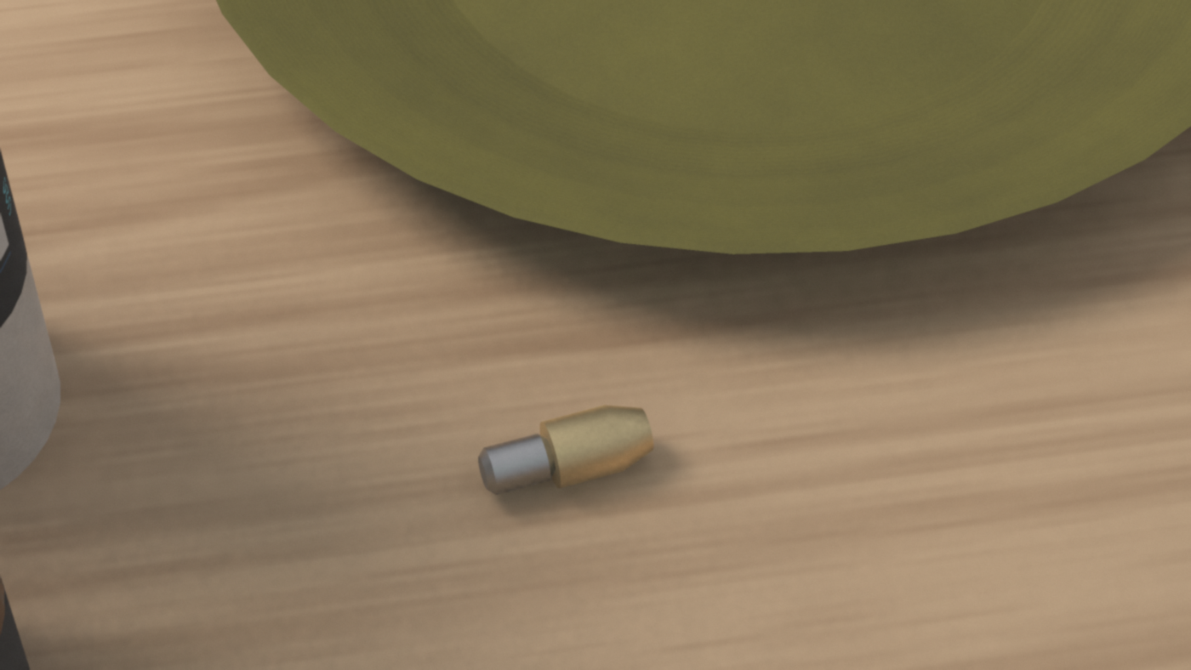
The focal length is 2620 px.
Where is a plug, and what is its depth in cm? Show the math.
Pixel: (569, 450)
Endpoints: (481, 473), (650, 428)
Span in pixels = sqrt((650 - 481)^2 + (473 - 428)^2) = 175 px
True span ≈ 3.5 cm
Depth = focal length * true span / span in pixels = 2620 * 3.5 / 175 = 52.4 cm
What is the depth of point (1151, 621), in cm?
50.3
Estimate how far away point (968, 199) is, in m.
0.546
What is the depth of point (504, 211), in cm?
54.1
